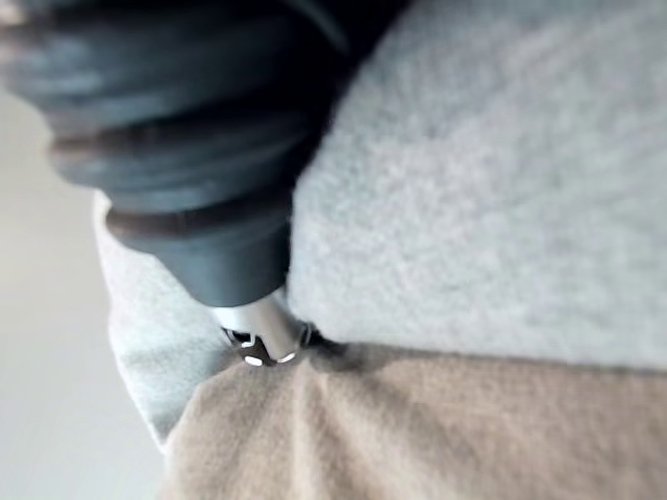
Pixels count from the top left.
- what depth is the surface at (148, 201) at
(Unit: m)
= 0.060
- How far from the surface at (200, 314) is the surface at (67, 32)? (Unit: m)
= 0.076
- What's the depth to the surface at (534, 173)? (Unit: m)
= 0.042
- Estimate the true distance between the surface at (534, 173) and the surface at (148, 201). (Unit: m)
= 0.064
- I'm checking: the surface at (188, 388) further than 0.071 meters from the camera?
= Yes.
